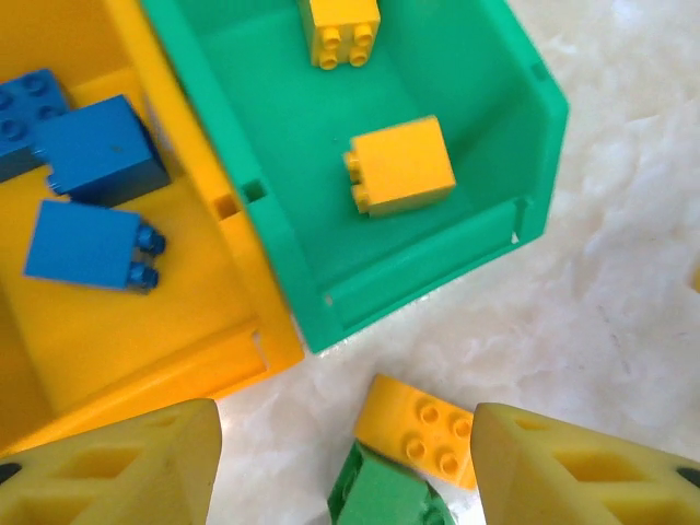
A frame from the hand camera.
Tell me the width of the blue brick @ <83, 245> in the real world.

Around 3.1 cm.

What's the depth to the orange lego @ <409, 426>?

Around 18.9 cm.

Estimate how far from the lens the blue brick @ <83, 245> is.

Around 16.8 cm.

